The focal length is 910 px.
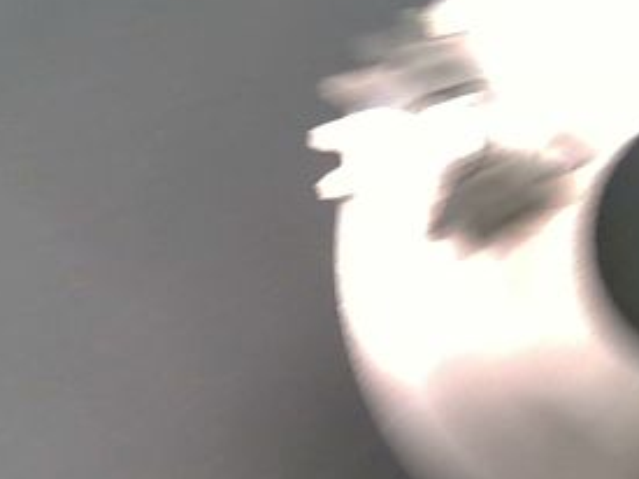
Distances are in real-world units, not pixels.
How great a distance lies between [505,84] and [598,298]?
4.5 centimetres

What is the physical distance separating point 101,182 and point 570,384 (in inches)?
4.18

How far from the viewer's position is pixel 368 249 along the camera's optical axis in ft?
0.61

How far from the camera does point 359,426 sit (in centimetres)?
18.8

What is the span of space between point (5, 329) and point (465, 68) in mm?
112

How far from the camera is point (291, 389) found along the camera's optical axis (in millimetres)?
190

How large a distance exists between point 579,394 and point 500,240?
0.113ft

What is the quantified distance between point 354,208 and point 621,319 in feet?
0.19

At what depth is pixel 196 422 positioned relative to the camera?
193 millimetres

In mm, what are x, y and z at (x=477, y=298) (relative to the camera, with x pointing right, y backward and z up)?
(31, -181, -12)

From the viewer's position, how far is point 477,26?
179 millimetres

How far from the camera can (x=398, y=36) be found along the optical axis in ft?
0.61

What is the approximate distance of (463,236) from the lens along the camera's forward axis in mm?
181

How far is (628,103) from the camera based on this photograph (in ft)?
0.58

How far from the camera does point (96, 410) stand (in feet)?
0.64

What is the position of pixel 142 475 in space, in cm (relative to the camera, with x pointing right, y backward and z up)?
(-3.9, -19.4, -5.2)

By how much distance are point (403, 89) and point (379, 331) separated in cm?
4.9

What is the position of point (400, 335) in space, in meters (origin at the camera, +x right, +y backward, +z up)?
(0.016, -0.185, -0.020)
